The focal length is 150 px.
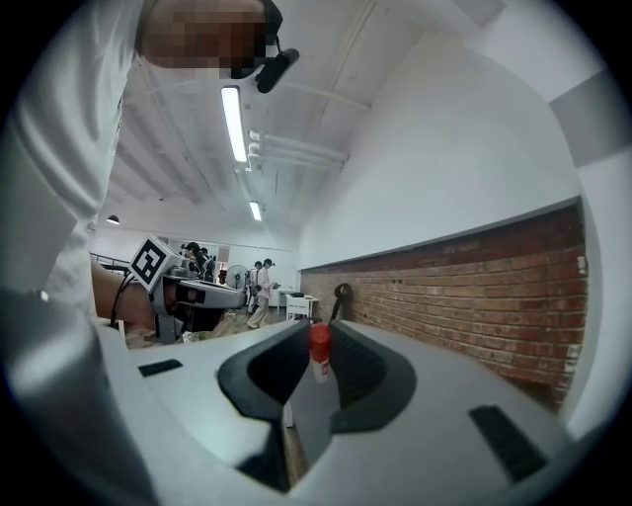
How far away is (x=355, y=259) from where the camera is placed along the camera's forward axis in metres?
1.56

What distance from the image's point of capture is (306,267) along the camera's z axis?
3.66 meters

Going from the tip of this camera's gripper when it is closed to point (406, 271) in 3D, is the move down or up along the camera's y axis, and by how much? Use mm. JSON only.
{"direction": "down", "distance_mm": 98}

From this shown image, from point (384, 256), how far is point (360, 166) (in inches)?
39.04

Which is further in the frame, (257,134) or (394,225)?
(257,134)

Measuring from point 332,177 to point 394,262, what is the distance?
1.91 meters

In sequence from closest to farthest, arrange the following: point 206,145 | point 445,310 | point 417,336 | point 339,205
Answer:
point 445,310, point 417,336, point 339,205, point 206,145

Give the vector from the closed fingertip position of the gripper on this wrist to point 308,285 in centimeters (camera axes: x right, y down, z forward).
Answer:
(-26.2, 87.7, 379.6)

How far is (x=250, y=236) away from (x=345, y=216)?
165.55 inches

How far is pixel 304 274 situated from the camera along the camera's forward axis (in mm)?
4548

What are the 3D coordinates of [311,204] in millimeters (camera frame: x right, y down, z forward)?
(-191, -1233, 3889)

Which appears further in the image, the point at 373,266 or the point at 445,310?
the point at 373,266

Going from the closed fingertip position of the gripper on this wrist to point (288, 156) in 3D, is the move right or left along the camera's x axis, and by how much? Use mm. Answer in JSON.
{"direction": "left", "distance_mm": 406}

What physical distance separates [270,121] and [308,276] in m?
3.48

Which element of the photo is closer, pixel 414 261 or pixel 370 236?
pixel 414 261

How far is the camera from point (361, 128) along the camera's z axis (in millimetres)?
1458

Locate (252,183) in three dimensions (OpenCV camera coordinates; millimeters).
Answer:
(-1244, -1253, 2530)

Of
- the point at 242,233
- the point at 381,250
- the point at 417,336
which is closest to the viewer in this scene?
the point at 417,336

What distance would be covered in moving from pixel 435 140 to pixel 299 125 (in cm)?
195.9

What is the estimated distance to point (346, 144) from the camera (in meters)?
1.90

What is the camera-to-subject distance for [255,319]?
3131 millimetres

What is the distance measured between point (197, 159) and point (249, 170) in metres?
1.75

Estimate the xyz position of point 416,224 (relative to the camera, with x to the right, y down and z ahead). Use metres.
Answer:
(0.565, -0.147, 0.772)

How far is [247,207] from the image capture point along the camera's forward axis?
475.3cm

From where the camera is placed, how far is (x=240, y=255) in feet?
15.84

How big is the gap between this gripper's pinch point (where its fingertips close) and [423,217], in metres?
0.89

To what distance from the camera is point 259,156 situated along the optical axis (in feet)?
5.77
